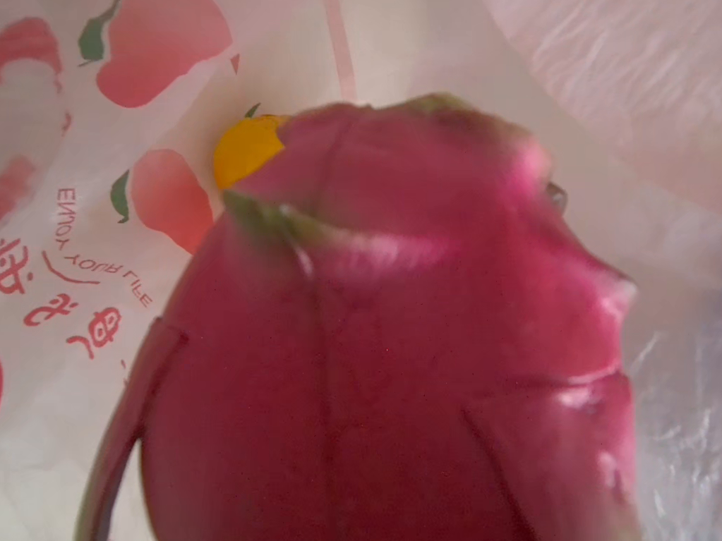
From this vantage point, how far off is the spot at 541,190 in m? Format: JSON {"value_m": 0.069}
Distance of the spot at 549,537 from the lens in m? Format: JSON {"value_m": 0.053}
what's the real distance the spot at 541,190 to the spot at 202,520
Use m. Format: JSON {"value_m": 0.064}
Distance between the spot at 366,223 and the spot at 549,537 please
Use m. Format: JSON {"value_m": 0.042}
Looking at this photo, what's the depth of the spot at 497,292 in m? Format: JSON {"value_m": 0.061}
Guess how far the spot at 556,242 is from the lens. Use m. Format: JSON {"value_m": 0.065}
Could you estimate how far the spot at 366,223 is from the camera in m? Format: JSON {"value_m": 0.064}
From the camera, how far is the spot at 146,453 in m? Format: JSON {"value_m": 0.072}
